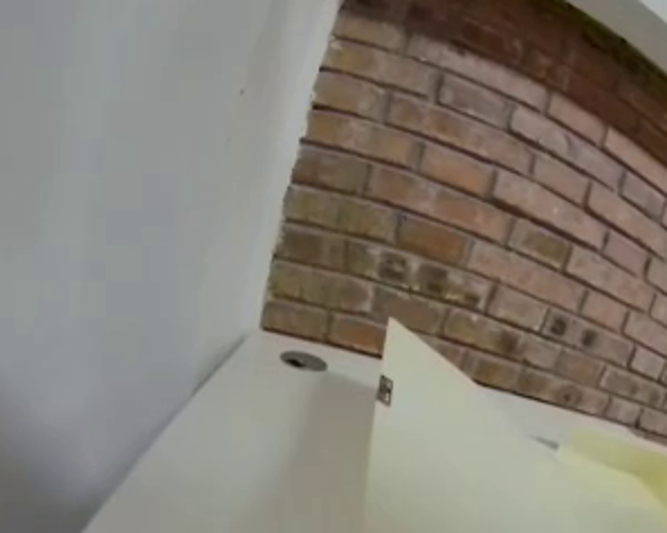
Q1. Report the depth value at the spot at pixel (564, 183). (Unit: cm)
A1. roughly 52.4 centimetres

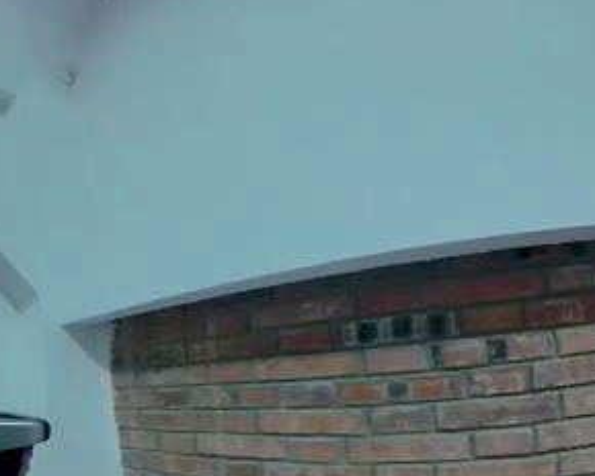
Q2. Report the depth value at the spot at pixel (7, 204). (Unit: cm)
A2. roughly 63.7 centimetres

